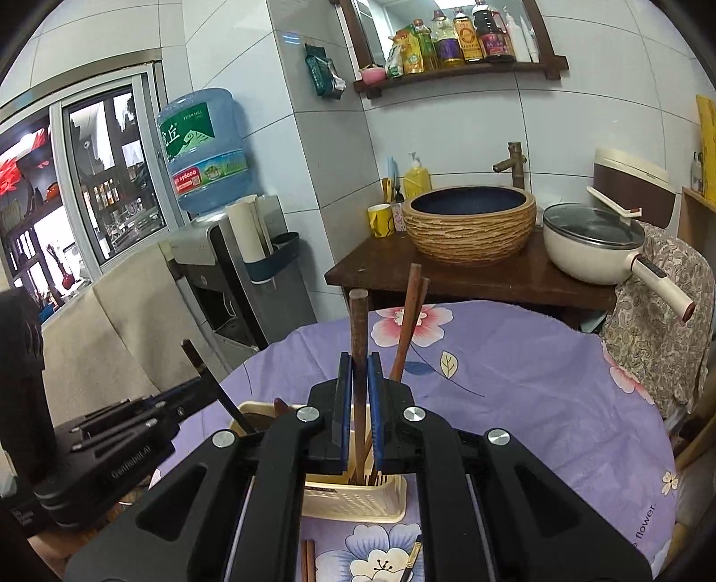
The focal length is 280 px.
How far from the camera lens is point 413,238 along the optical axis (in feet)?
2.346

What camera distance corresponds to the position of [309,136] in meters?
0.707

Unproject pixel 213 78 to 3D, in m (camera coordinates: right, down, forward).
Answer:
(-0.523, -0.764, 0.678)

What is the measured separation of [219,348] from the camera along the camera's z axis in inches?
39.96

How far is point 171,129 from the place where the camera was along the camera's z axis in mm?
558

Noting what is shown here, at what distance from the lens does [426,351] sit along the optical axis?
1.440 ft

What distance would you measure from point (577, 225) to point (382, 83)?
2.490 ft

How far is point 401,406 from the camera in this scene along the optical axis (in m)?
0.084

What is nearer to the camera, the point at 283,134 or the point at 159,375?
the point at 283,134

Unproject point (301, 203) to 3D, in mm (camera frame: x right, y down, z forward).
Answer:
(-170, -261, 801)

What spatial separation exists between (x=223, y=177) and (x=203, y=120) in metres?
0.192

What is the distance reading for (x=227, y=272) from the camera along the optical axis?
0.709 meters

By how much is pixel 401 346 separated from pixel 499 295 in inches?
18.55

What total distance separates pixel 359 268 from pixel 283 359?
38.7 centimetres

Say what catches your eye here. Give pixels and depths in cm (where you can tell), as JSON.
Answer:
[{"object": "brown chopstick", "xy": [358, 323], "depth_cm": 12.1}, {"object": "tablecloth", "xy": [514, 380], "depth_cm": 33.5}, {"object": "basket", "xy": [353, 496], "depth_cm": 15.7}, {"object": "thin brush", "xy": [412, 555]}]

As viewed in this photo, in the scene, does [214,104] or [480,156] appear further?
[480,156]

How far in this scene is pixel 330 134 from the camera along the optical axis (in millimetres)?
783

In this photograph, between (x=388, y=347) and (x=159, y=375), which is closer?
(x=388, y=347)
